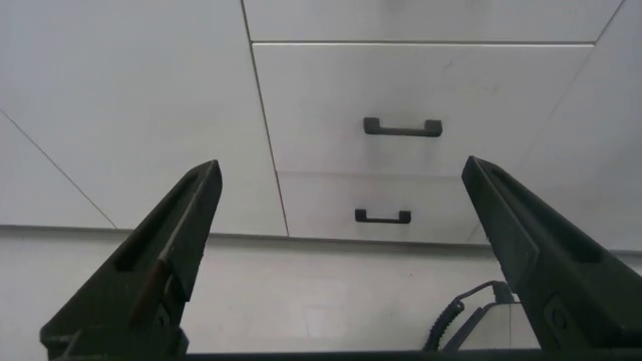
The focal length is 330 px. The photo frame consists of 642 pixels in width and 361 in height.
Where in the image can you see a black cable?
(446, 320)

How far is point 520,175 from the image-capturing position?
0.52m

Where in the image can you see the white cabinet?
(130, 90)
